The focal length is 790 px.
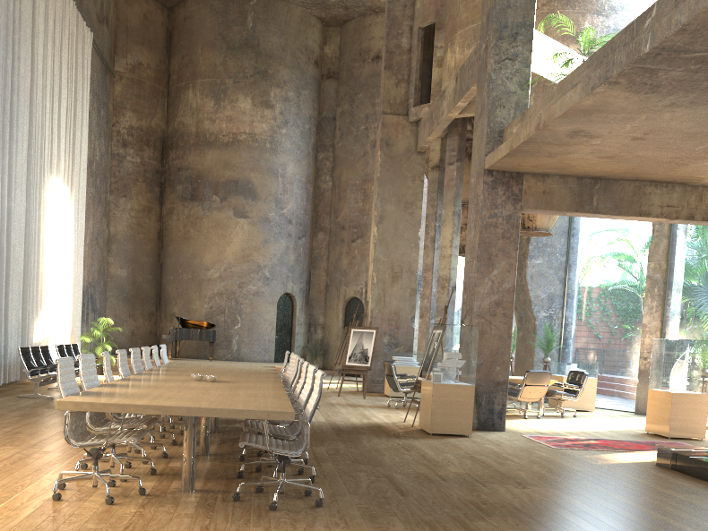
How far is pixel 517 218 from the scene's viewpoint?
12015mm

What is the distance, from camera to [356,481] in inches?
271

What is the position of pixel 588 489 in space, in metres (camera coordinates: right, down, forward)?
(2.19, 2.07, 7.19)

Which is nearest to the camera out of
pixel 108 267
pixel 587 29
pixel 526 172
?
pixel 587 29

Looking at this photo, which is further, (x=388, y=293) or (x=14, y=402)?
(x=388, y=293)

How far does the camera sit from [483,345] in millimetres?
11800

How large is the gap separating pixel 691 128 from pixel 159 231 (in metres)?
19.7

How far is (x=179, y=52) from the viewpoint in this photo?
26149 mm

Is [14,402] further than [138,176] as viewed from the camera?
No

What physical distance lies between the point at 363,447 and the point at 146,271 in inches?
706

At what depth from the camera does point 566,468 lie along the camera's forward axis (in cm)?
839

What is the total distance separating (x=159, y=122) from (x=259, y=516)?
74.4 feet

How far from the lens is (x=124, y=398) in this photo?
18.0 feet

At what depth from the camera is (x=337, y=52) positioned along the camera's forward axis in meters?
27.7

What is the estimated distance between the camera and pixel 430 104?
18526 mm

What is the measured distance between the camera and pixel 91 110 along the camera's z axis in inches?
867

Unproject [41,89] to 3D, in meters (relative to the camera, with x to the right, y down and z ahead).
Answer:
(-6.33, -3.51, 16.48)

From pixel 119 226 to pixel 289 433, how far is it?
19.6 meters

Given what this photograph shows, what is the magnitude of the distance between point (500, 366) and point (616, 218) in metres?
2.89

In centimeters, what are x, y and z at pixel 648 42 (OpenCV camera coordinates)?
(249, -185, 717)

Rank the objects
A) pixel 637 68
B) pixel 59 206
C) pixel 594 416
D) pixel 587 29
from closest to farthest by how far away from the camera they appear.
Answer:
pixel 637 68, pixel 587 29, pixel 594 416, pixel 59 206

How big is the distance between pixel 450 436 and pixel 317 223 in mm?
17095
